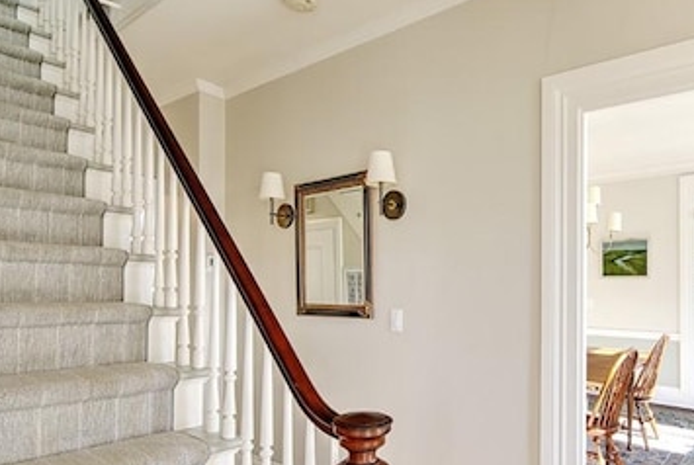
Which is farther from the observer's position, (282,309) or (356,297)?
(282,309)

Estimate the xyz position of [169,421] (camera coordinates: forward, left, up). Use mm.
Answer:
(1774, 576, -641)

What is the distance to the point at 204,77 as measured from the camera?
357 cm

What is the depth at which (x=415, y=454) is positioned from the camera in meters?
2.37

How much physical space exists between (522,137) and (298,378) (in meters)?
1.34

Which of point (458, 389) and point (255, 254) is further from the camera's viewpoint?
point (255, 254)

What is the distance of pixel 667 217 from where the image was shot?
15.8 feet

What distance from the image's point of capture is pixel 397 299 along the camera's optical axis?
252 cm

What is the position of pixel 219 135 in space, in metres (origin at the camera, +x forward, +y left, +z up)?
(3.69, 0.81, 0.62)

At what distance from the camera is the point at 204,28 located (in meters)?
2.91

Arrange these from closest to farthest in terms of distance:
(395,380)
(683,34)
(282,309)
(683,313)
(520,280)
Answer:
(683,34) < (520,280) < (395,380) < (282,309) < (683,313)

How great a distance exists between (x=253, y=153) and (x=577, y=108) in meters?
2.13

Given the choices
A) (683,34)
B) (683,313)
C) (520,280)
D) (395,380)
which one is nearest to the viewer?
(683,34)

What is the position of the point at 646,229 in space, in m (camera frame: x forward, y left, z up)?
(4.97, -3.15, 0.03)

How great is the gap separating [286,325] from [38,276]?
4.73 feet

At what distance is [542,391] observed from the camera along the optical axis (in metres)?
1.89

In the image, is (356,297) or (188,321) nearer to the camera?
(188,321)

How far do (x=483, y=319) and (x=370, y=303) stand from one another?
68cm

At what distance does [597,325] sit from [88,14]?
517 cm

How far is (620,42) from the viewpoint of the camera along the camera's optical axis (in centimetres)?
181

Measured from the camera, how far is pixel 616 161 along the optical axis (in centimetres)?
484

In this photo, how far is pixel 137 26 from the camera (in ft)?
9.83

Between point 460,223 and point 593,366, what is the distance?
2100mm
